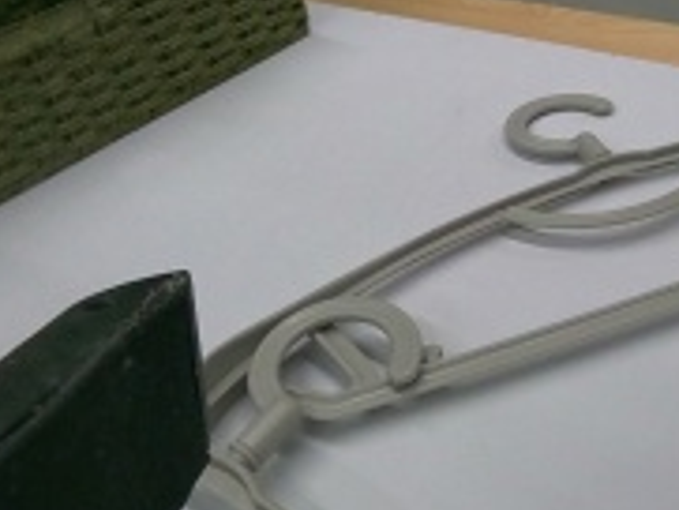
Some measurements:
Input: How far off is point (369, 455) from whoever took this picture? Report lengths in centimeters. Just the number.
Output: 28.3
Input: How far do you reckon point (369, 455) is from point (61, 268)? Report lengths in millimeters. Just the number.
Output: 208
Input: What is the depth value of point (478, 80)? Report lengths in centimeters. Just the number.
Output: 48.5
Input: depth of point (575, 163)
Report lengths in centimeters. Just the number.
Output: 39.2
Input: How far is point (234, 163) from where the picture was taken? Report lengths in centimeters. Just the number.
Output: 47.0
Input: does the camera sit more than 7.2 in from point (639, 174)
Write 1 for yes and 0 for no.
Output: 1
